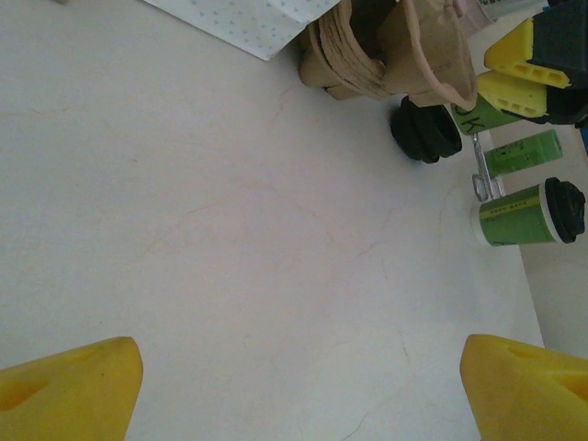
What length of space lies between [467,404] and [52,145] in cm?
45.8

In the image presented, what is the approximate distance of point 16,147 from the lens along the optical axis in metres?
0.176

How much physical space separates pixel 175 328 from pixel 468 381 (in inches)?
6.39

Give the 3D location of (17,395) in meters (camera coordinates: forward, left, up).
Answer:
(0.073, 0.056, -0.036)

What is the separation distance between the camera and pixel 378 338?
0.326 metres

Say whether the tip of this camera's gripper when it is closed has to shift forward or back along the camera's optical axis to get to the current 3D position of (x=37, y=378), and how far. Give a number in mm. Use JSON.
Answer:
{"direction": "back", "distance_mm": 22}

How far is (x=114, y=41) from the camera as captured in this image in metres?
0.223

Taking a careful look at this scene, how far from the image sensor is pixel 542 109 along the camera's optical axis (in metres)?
0.310

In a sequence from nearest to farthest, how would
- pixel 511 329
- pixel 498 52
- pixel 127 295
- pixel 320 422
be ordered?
pixel 127 295 → pixel 320 422 → pixel 498 52 → pixel 511 329

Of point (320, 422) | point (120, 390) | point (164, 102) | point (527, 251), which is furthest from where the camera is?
point (527, 251)

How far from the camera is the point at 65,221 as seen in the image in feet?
0.598

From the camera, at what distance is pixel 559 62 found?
0.259 metres

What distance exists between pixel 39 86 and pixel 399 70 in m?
0.240

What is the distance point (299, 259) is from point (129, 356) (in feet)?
0.658

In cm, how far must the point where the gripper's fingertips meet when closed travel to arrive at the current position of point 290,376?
17.5

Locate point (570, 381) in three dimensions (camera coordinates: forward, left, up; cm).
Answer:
(7.0, -5.4, -3.2)

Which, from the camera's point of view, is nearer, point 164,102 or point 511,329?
point 164,102

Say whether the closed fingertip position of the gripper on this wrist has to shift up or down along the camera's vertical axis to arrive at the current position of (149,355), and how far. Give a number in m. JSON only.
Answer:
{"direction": "down", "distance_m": 0.038}

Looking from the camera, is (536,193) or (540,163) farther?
(540,163)

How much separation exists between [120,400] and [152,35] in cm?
23.7

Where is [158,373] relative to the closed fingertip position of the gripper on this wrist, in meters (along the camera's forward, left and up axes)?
(0.101, 0.075, -0.048)

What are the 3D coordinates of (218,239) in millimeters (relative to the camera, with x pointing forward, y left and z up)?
(240, 51, -13)

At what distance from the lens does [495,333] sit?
49.8 centimetres

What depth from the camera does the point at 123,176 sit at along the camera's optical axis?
20.8 centimetres

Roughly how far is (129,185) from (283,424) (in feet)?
0.597

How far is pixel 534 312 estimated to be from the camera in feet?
2.055

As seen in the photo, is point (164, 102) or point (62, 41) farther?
point (164, 102)
